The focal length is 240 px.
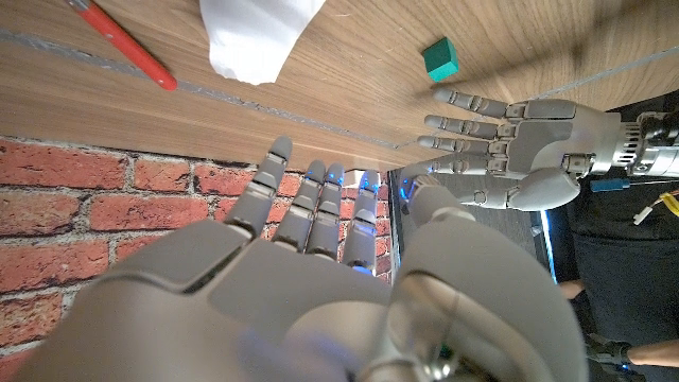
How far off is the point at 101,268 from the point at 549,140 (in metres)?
0.676

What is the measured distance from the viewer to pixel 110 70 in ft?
0.780

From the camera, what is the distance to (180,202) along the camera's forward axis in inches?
19.06

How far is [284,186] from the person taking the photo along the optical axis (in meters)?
0.671

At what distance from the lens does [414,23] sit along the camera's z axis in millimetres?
222

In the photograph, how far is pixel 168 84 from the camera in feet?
0.788

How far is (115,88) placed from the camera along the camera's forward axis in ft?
0.867

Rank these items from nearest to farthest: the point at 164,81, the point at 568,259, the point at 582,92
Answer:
the point at 164,81
the point at 582,92
the point at 568,259

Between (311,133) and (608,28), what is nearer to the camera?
(608,28)

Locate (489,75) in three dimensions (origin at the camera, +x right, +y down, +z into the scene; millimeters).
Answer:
(200, -157, 324)

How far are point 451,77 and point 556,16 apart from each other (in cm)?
10.8

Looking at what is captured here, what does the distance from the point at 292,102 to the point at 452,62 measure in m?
0.207

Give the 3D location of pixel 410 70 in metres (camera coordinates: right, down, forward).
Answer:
(0.083, -0.148, 0.293)

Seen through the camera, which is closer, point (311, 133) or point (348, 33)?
point (348, 33)

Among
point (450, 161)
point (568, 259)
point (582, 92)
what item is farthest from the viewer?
point (568, 259)

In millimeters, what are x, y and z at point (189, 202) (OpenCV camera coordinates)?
(-323, 5, 495)

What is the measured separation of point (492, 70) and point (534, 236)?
1.505 metres

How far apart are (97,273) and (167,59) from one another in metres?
0.369

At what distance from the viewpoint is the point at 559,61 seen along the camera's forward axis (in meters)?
0.305

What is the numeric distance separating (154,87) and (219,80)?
74mm

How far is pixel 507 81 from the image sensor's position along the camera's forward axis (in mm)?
339

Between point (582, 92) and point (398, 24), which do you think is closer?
point (398, 24)

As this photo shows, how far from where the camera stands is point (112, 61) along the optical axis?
0.740 feet
